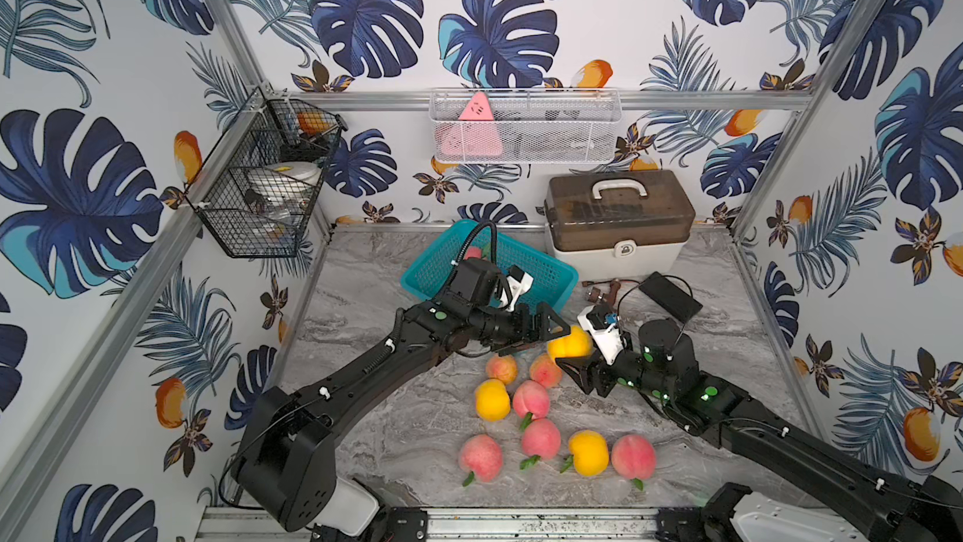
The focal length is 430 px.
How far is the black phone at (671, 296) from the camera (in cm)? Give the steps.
Endpoints: (648, 278), (694, 315)
Physical size ~ 14.1 cm
Size in pixels = sqrt((694 - 648)**2 + (315 - 278)**2) = 59 px
Depth = focal length * physical size / size in pixels = 430 * 14.1 / 59 = 102.8 cm
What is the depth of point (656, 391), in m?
0.64
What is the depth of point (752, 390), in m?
0.95
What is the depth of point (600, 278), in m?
1.10
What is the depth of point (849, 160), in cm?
83.1
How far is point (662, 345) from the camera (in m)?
0.58
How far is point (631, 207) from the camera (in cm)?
100.5
